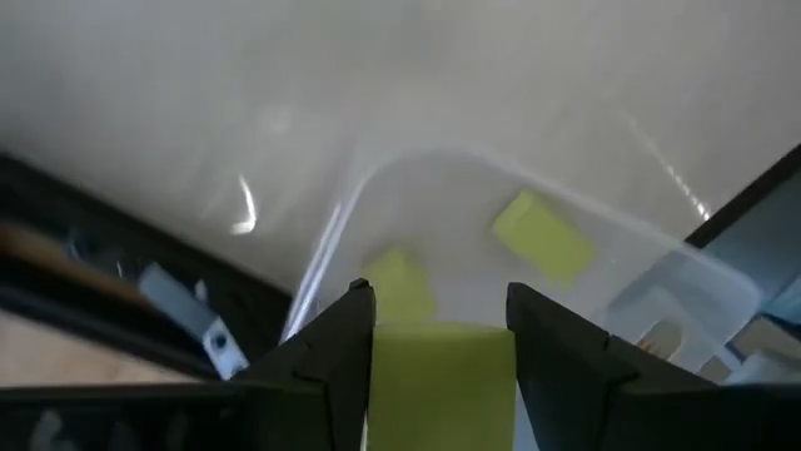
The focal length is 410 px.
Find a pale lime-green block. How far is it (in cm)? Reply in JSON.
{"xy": [532, 231], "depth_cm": 24.8}
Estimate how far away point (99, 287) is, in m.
0.234
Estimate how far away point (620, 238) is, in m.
0.285
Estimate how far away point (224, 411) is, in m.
0.035
